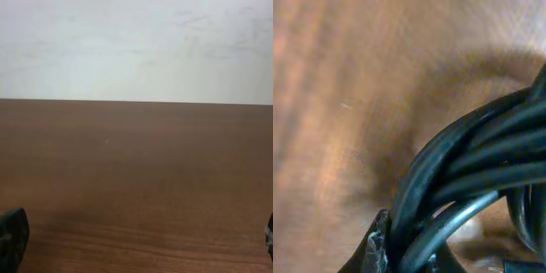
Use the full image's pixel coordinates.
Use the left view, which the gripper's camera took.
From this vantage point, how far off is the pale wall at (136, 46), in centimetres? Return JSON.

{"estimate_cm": 56.3}

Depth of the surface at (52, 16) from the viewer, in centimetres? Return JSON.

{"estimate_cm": 56.2}

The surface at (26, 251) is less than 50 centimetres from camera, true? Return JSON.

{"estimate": true}

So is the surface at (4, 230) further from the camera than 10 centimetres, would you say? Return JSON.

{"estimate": false}

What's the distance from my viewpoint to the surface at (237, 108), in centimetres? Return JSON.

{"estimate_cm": 57.1}

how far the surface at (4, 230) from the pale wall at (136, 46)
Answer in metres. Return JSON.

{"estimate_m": 0.539}

